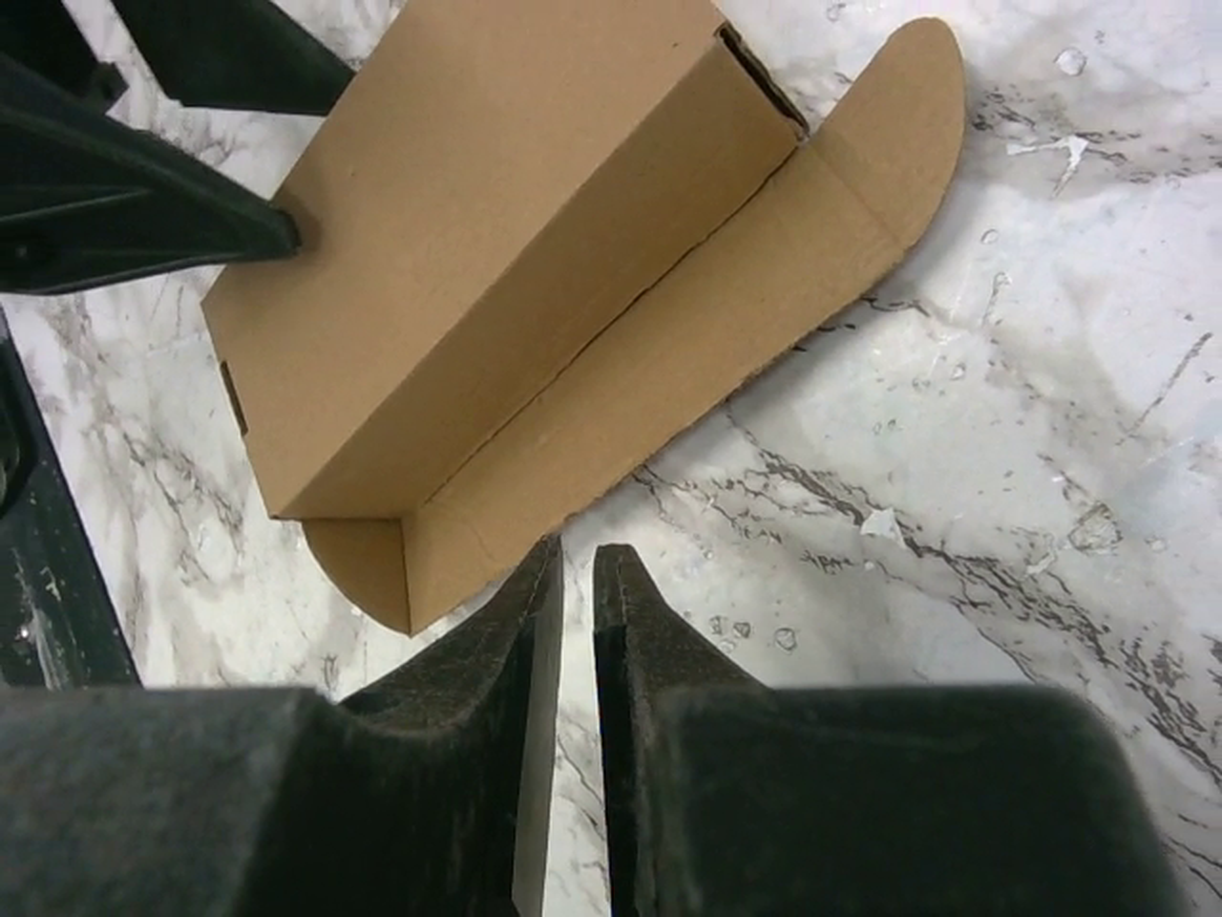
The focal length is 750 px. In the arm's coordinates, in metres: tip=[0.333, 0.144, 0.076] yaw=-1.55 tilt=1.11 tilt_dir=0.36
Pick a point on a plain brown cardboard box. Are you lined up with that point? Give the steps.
Plain brown cardboard box: pixel (524, 157)
Going straight down, the gripper lands at: (715, 554)
Error right in the image ~ -0.021 m
Error up in the image ~ 0.092 m
Image right, in the arm's axes = (cos(yaw), sin(yaw)) = (cos(-1.55), sin(-1.55)) = (0.021, -1.000)
Image up, in the arm's axes = (-sin(yaw), cos(yaw)) = (1.000, 0.021)
Move = error right * image right + error up * image up = -0.021 * (0.021, -1.000) + 0.092 * (1.000, 0.021) = (0.092, 0.023) m
Goal = tip + move = (0.333, 0.144) + (0.092, 0.023) = (0.425, 0.167) m
Distance to move = sqrt(0.092**2 + 0.023**2) = 0.095 m
Lined up (within 0.02 m)? 0.095 >= 0.02, so no
